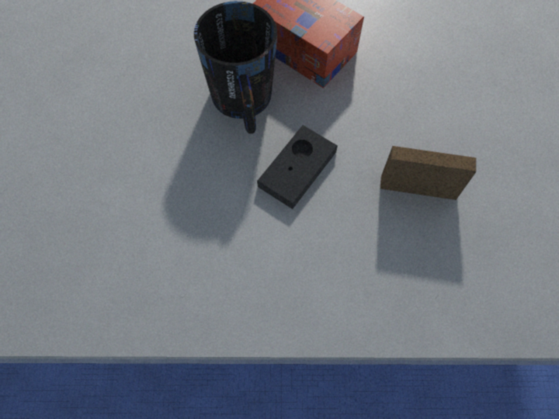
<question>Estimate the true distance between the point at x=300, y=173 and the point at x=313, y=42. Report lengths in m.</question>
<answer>0.140 m</answer>
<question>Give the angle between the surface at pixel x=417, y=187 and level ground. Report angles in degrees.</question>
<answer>90°</answer>
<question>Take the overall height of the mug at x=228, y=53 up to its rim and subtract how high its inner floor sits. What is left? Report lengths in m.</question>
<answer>0.094 m</answer>
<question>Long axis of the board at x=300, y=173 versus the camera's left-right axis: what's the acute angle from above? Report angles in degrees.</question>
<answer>55°</answer>
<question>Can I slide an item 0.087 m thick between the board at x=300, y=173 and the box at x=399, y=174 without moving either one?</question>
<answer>no</answer>
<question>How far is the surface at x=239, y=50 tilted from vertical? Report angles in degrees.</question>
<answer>4°</answer>
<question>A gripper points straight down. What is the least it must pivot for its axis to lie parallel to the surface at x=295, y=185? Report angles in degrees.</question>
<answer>90°</answer>
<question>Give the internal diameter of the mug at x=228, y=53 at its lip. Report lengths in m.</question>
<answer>0.074 m</answer>
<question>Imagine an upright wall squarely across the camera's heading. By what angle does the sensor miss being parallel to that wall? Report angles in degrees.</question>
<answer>66°</answer>
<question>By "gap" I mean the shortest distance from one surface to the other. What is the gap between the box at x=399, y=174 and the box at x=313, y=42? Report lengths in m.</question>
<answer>0.125 m</answer>
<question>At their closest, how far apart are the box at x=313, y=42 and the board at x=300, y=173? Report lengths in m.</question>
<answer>0.062 m</answer>
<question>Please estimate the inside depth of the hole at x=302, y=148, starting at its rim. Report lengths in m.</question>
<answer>0.009 m</answer>
